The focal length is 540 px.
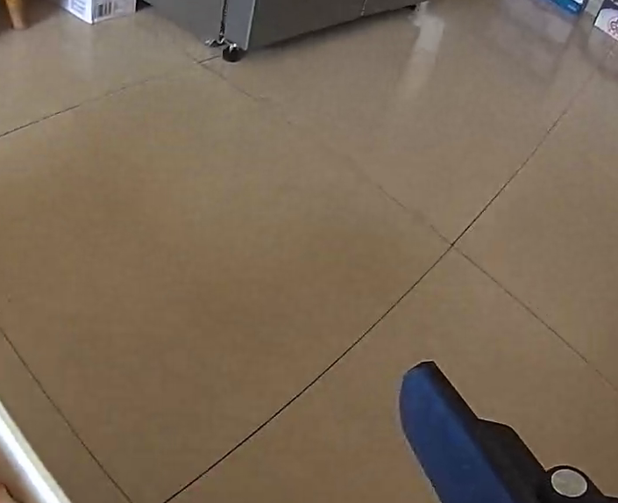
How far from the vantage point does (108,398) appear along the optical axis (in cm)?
53.1

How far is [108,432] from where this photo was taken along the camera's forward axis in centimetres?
50.7

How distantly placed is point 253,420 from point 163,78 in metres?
0.667

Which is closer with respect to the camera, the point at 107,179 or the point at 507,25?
the point at 107,179

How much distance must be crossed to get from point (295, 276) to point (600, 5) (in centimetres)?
252.9

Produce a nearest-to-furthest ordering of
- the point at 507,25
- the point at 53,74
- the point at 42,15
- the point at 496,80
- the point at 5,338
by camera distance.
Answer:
the point at 5,338 < the point at 53,74 < the point at 42,15 < the point at 496,80 < the point at 507,25

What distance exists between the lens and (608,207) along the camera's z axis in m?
1.077

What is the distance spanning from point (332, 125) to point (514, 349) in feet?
1.661

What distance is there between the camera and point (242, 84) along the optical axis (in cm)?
99.5

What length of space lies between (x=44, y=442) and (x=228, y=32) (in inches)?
32.84

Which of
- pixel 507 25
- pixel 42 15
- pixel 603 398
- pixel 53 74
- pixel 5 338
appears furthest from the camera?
pixel 507 25

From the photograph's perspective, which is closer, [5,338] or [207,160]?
[5,338]

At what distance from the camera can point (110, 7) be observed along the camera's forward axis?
104.8 cm

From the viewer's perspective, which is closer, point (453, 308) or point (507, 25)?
point (453, 308)

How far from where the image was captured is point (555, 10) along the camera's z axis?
2160 mm

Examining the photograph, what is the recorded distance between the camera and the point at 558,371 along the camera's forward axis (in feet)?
2.381

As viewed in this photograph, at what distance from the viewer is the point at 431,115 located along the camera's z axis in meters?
1.097

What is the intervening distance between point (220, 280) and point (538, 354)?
471 mm

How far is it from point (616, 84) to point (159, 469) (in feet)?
6.432

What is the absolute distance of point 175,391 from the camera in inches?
22.08

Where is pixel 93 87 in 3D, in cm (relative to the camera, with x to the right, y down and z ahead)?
(-37.8, -29.5, 88.2)

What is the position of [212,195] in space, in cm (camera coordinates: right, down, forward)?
(-13.9, -8.1, 77.3)

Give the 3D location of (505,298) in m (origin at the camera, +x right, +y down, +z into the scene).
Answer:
(0.304, 0.073, 0.791)
